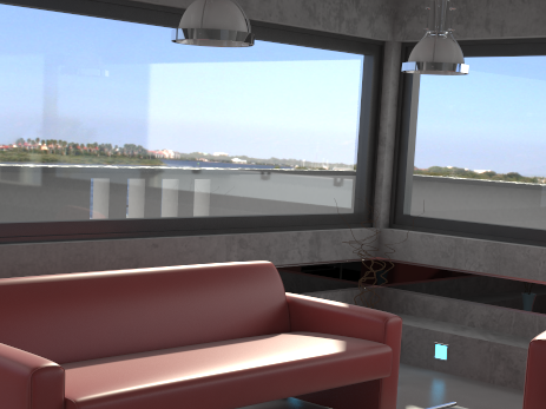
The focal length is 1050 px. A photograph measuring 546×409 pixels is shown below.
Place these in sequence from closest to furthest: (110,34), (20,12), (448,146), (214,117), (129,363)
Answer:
(129,363)
(20,12)
(110,34)
(214,117)
(448,146)

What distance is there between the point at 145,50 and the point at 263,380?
2.62 metres

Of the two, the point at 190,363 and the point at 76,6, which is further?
the point at 76,6

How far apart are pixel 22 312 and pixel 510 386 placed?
12.2ft

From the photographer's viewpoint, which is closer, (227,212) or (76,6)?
(76,6)

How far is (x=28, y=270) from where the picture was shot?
6.13 meters

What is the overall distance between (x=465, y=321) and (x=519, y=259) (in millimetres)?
668

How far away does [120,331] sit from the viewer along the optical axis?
554 cm

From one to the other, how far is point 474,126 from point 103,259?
3.24 meters

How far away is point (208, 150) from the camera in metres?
7.32

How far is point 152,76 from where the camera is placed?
6905mm

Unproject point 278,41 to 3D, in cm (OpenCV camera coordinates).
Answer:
(4, -117, 769)

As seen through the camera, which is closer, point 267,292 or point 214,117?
point 267,292

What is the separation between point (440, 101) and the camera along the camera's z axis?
8.41m

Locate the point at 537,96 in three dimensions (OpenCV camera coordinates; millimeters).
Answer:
(1933, -787, 7829)

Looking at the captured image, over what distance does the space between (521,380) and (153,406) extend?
11.3 ft

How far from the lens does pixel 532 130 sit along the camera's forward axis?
7855 millimetres

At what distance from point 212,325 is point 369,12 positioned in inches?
130

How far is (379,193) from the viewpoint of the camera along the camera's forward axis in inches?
338

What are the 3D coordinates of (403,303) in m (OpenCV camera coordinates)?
(1.05, 0.80, 8.42)

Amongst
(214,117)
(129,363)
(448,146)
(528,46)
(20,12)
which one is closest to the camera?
(129,363)

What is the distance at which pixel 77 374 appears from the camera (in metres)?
4.85

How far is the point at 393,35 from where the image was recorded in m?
8.48
